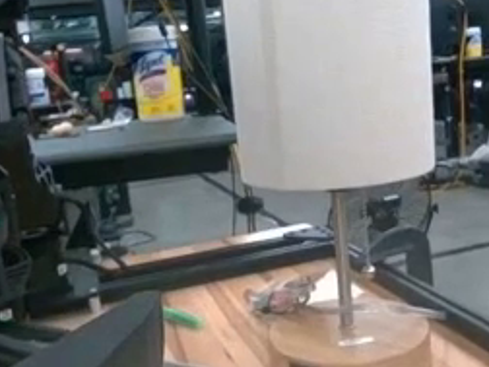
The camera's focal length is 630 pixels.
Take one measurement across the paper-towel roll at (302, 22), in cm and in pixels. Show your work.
Physical span ~ 13.9 cm
Endpoints: (225, 25), (427, 18)
Span in the image = sqrt((427 - 225)**2 + (25 - 18)**2) = 202 px
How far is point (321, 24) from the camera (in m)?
0.40
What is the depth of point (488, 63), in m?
4.92
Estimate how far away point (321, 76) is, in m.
0.41
